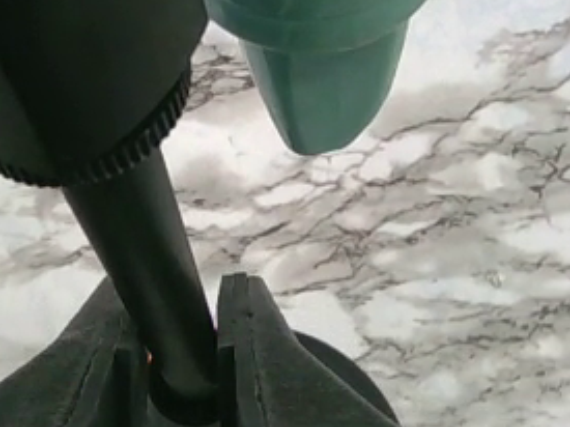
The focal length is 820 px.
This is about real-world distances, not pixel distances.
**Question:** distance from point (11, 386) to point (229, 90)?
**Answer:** About 10.8 in.

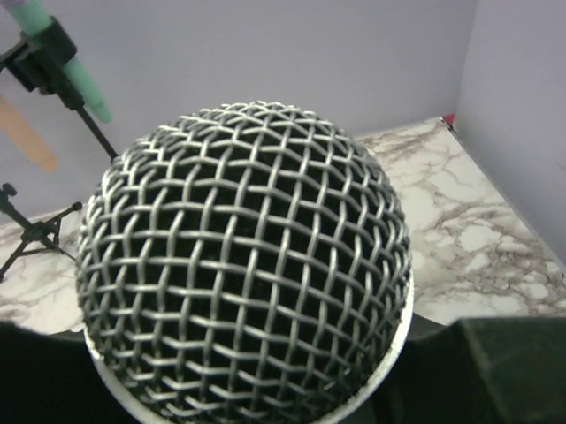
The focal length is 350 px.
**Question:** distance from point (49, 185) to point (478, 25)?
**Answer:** About 32.0 in.

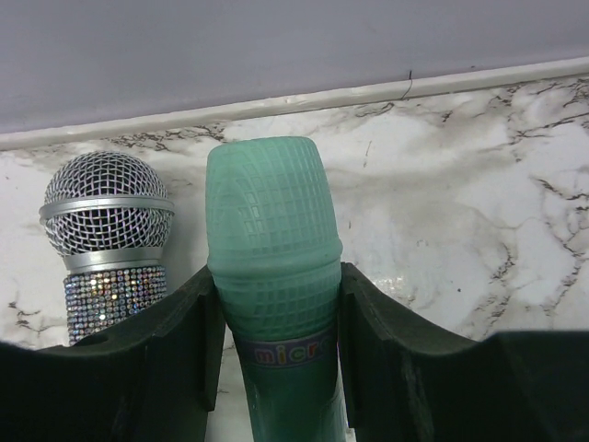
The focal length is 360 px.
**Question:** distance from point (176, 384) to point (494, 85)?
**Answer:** About 8.3 in.

